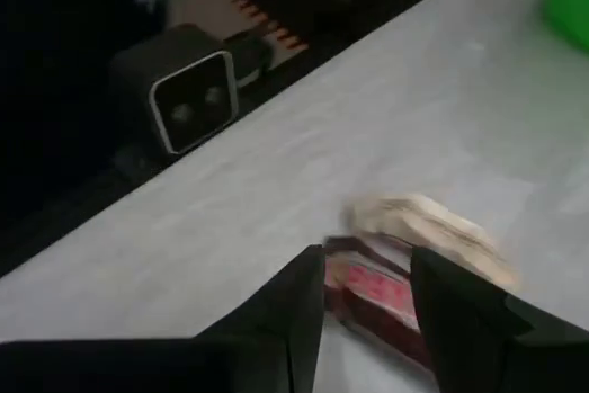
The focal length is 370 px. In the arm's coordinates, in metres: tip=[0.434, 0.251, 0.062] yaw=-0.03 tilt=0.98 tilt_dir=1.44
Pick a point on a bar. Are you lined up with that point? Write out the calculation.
Bar: pixel (367, 298)
Where the gripper would land, going straight down: (344, 304)
Error right in the picture ≈ 0.008 m
Error up in the picture ≈ 0.002 m
Picture right, in the arm's axes = (cos(yaw), sin(yaw)) = (cos(-0.03), sin(-0.03)) = (1.000, -0.030)
Picture up, in the arm's axes = (-sin(yaw), cos(yaw)) = (0.030, 1.000)
Move = error right × picture right + error up × picture up = 0.008 × (1.000, -0.030) + 0.002 × (0.030, 1.000) = (0.008, 0.002) m
Target = tip + move = (0.434, 0.251) + (0.008, 0.002) = (0.442, 0.253) m
Length of the move = √(0.008² + 0.002²) = 0.008 m
Lined up (within 0.02 m)? 0.008 < 0.02, so yes
